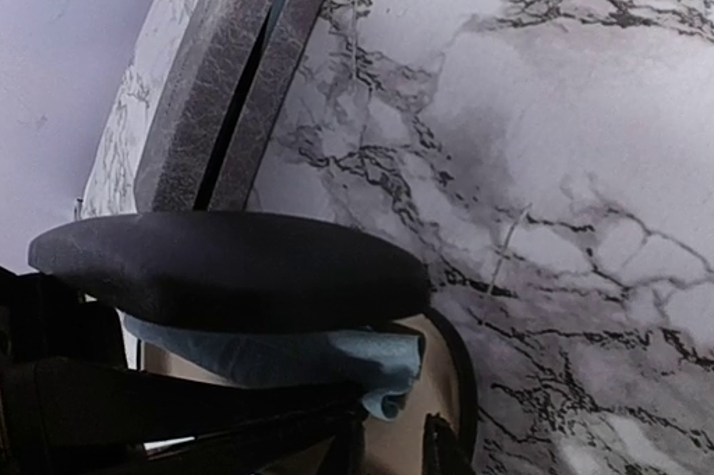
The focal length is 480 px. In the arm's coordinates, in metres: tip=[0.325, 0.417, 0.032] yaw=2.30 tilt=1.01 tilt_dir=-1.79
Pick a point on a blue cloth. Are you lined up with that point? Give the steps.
Blue cloth: at (382, 362)
Where the gripper would land if lowered vertically: (453, 429)
Offset right in the picture ≈ -0.014 m
Offset up in the picture ≈ 0.018 m
Picture right, in the arm's axes = (cos(yaw), sin(yaw)) = (cos(2.30), sin(2.30)) = (-0.666, 0.746)
Picture up, in the arm's axes = (-sin(yaw), cos(yaw)) = (-0.746, -0.666)
Move = offset right · picture right + offset up · picture up = -0.014 · (-0.666, 0.746) + 0.018 · (-0.746, -0.666) = (-0.004, -0.022) m
Target = tip + move = (0.325, 0.417) + (-0.004, -0.022) = (0.321, 0.395) m
Length of the move = √((-0.004)² + (-0.022)²) = 0.022 m
Lined up (within 0.02 m)? 0.022 ≥ 0.02, so no
